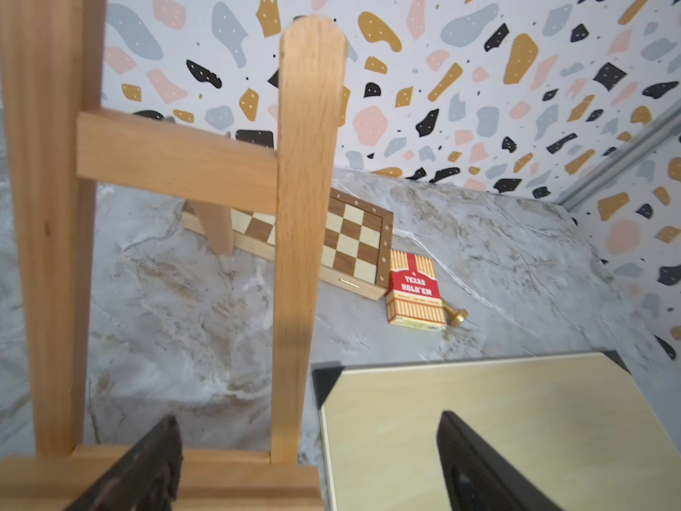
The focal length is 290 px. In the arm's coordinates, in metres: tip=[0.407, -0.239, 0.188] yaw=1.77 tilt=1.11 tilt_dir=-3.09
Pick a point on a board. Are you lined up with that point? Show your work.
Board: pixel (355, 268)
Where the gripper would land, going straight down: (259, 452)
Offset right in the image ~ 0.092 m
Offset up in the image ~ 0.166 m
Image right, in the arm's axes = (cos(yaw), sin(yaw)) = (cos(1.77), sin(1.77)) = (-0.198, 0.980)
Image up, in the arm's axes = (-sin(yaw), cos(yaw)) = (-0.980, -0.198)
Move = offset right * image right + offset up * image up = 0.092 * (-0.198, 0.980) + 0.166 * (-0.980, -0.198) = (-0.181, 0.057) m
New position = tip + move = (0.407, -0.239) + (-0.181, 0.057) = (0.226, -0.182) m
Distance to move = sqrt((-0.181)**2 + 0.057**2) = 0.190 m
Lined up (within 0.02 m)? 0.190 >= 0.02, so no
